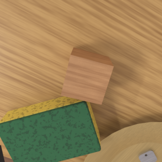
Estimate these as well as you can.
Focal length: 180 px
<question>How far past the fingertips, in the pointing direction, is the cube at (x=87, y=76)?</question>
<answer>Around 0.106 metres.</answer>
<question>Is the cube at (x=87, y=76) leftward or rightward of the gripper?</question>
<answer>Left.</answer>
